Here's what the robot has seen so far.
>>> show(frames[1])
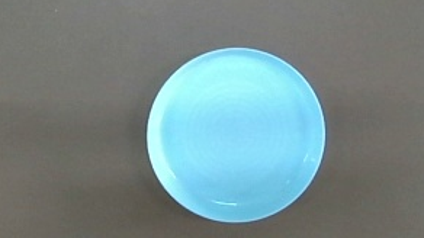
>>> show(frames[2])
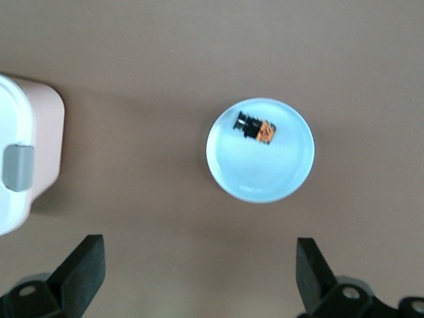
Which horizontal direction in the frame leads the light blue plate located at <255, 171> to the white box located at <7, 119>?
left
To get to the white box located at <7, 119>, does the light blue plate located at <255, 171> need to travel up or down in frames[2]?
up
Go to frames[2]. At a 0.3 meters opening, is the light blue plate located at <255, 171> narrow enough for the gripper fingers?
Yes.
